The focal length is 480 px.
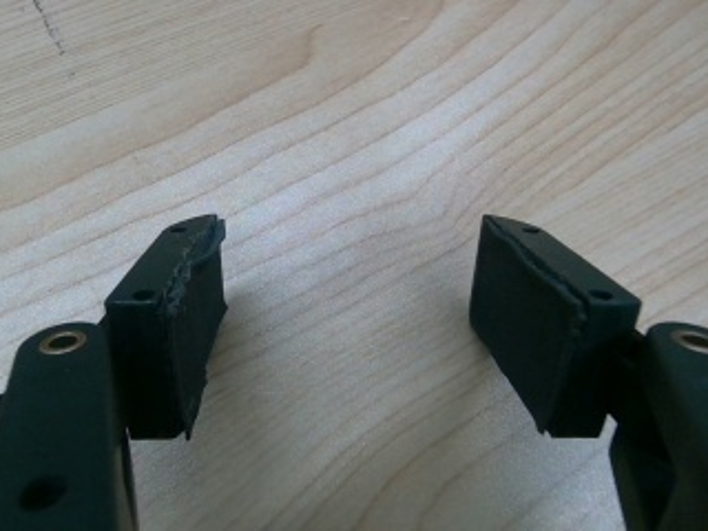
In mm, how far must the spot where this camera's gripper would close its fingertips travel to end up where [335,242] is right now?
7

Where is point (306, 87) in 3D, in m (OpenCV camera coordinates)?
(-0.014, -0.051, 0.136)

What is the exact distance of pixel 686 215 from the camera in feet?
0.41

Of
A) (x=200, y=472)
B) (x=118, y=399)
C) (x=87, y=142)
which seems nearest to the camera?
(x=118, y=399)

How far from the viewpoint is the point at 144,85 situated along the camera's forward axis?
0.13 m

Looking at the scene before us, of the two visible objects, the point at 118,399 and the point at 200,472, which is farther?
the point at 200,472

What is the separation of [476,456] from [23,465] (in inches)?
3.05

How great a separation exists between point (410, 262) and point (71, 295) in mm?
77

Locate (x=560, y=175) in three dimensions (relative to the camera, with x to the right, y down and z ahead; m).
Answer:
(0.053, -0.023, 0.128)

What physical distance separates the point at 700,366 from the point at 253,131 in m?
0.11

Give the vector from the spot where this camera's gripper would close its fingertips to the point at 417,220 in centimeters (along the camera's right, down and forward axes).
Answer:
(1.9, -0.6, 1.1)

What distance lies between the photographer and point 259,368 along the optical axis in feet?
0.33

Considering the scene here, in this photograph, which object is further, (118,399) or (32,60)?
(32,60)

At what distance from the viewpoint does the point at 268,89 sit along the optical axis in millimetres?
134

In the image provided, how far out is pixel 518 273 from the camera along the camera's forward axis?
0.09 metres

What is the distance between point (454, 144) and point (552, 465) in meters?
0.08

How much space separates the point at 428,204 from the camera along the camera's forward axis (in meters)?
0.12

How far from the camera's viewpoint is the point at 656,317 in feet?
0.37

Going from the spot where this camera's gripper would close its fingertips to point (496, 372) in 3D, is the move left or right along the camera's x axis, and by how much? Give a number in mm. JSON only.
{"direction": "right", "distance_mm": 34}

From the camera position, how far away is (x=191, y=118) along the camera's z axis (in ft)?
0.42

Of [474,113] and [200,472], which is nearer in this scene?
[200,472]

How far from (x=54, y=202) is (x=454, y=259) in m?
0.10

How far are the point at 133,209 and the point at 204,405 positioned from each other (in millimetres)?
52

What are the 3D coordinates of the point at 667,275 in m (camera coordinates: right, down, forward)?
(0.073, 0.002, 0.117)

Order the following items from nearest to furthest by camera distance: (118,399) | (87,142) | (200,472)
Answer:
(118,399) → (200,472) → (87,142)

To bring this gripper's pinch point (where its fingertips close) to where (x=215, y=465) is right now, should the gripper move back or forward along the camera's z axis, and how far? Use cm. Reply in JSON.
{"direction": "back", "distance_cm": 1.8}

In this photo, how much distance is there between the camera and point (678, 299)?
11.4 centimetres
